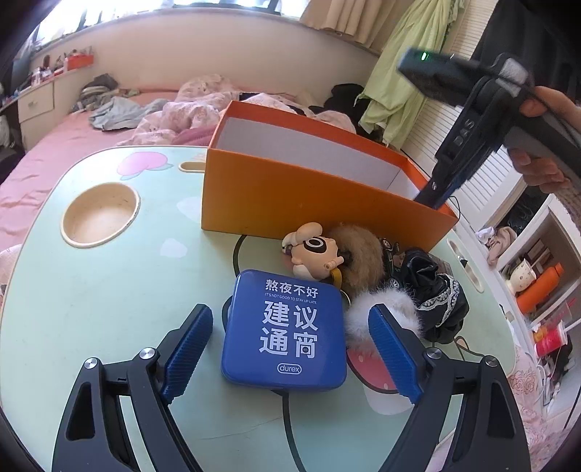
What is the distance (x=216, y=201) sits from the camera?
132 millimetres

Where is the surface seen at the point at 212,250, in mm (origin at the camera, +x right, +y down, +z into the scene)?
(-52, 3, 142)

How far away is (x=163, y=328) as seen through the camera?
0.318 feet

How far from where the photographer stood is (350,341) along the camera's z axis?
121 millimetres

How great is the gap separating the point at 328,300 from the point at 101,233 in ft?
0.509

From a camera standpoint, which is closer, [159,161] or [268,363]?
[268,363]

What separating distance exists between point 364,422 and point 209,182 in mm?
163

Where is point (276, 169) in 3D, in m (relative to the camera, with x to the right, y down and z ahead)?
(-0.009, -0.042, 0.120)

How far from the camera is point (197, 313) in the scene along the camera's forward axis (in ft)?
0.304

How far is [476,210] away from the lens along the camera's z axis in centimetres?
57.7

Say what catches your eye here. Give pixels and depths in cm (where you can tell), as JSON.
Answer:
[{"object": "blue tin", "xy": [285, 328], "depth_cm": 9.8}, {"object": "pink bed", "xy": [54, 145]}, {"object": "orange box", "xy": [308, 195], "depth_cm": 13.8}, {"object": "brown fur ball", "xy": [360, 251], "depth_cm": 13.4}, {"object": "small cartoon figure toy", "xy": [316, 251], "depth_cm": 13.0}, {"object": "green table", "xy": [91, 309]}]

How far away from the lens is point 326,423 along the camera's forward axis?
0.296 ft

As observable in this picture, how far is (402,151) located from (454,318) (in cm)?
92.2

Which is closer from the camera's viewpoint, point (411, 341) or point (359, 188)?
point (411, 341)

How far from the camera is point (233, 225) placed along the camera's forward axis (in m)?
0.150

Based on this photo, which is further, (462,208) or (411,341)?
(462,208)

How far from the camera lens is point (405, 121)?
28.33 inches

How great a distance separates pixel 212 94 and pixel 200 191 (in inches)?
25.11
